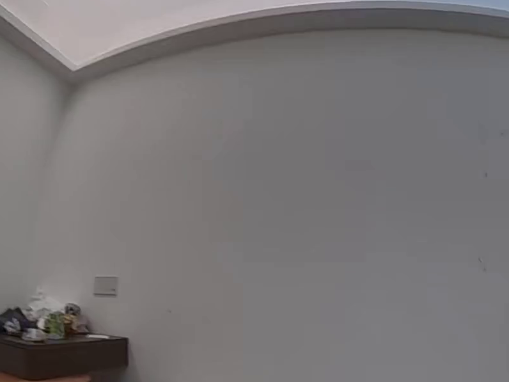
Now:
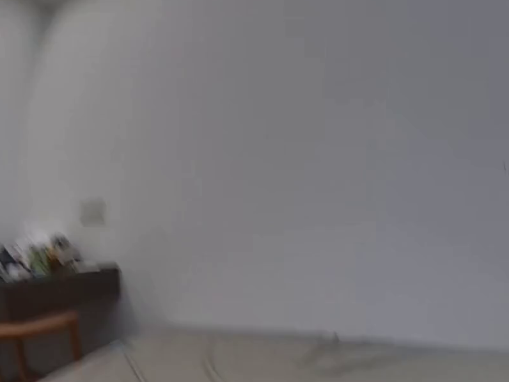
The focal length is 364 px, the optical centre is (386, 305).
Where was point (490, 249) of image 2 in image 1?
[467, 330]
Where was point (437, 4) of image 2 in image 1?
[418, 107]
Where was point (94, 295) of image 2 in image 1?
[104, 365]
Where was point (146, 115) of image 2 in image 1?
[158, 199]
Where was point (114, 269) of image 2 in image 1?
[124, 340]
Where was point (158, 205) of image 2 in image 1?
[167, 283]
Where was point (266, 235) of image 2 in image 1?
[266, 318]
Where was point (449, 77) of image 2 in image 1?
[429, 175]
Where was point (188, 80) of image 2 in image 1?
[198, 170]
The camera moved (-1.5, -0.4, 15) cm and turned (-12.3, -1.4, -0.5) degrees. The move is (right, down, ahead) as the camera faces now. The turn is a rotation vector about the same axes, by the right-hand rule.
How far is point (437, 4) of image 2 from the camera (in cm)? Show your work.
Same point in image 1: (418, 107)
Lens distortion: too large to triangulate
Depth ≈ 109.4 cm
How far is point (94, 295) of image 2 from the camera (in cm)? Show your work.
Same point in image 1: (104, 365)
Lens distortion: too large to triangulate
Depth ≈ 121.1 cm
